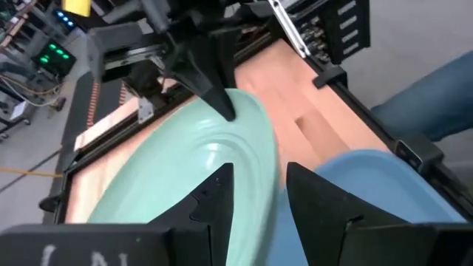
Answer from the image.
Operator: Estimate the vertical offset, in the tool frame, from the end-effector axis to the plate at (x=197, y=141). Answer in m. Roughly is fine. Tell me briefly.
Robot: It's 0.03 meters down.
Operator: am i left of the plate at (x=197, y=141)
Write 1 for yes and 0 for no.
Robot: 0
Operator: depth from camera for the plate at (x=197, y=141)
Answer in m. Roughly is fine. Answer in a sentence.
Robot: The estimated depth of the plate at (x=197, y=141) from the camera is 0.24 meters.
